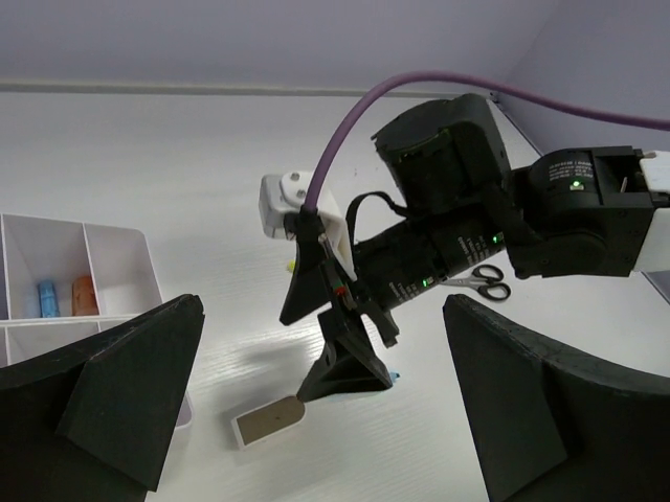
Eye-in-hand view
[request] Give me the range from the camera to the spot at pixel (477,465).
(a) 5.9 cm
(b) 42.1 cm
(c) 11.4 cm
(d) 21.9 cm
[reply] b
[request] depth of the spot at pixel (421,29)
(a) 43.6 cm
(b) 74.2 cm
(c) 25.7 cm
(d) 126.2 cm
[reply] b
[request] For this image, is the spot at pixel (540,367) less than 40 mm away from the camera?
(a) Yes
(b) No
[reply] b
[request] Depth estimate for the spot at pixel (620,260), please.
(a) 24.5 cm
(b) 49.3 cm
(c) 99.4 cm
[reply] a
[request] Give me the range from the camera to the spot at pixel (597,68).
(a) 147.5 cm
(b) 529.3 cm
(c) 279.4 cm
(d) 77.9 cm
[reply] d
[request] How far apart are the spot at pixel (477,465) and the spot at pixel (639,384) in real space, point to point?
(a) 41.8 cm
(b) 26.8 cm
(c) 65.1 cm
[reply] a
